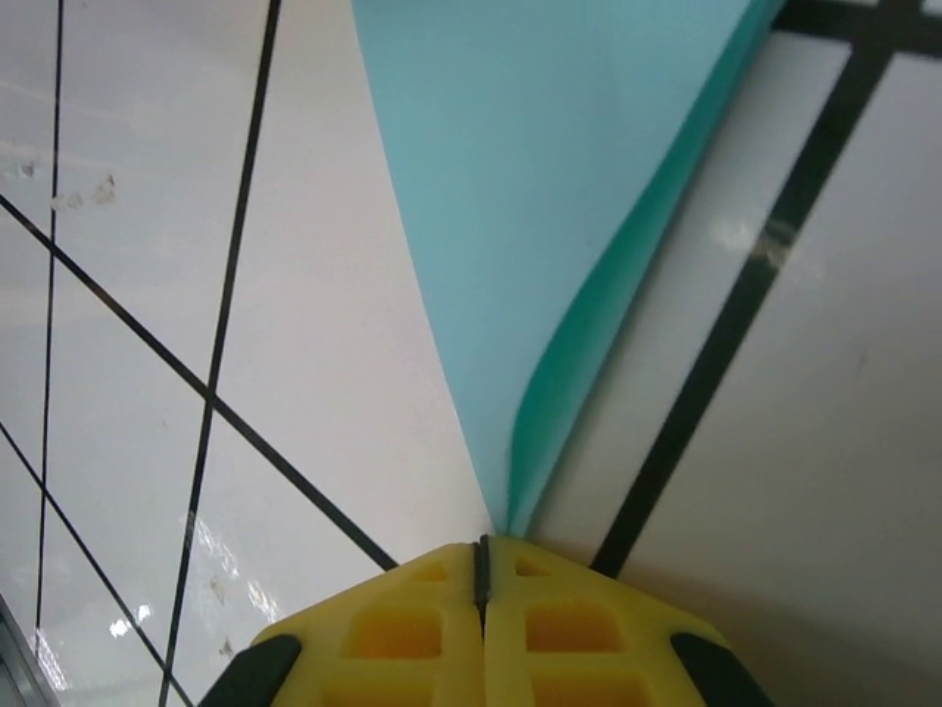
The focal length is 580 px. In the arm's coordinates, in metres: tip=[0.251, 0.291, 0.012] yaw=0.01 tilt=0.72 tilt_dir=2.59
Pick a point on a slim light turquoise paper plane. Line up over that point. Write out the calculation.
Slim light turquoise paper plane: at (548, 125)
Where the gripper would land: (494, 567)
Gap right in the image ≈ 0.012 m
Gap up in the image ≈ 0.068 m
Image right, in the arm's axes = (cos(yaw), sin(yaw)) = (cos(0.01), sin(0.01)) = (1.000, 0.010)
Image up, in the arm's axes = (-sin(yaw), cos(yaw)) = (-0.010, 1.000)
Move = gap right × image right + gap up × image up = 0.012 × (1.000, 0.010) + 0.068 × (-0.010, 1.000) = (0.011, 0.068) m
New position = tip + move = (0.251, 0.291) + (0.011, 0.068) = (0.262, 0.359) m
Length of the move = √(0.011² + 0.068²) = 0.069 m
Lined up before the move (within 0.02 m)? 0.069 ≥ 0.02, so no
